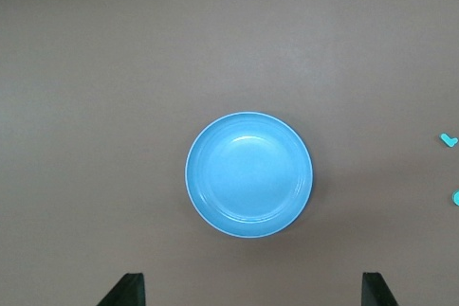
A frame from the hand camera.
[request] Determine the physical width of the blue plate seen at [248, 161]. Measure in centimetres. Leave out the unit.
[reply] 19.6
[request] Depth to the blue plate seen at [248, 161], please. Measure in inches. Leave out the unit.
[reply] 23.0
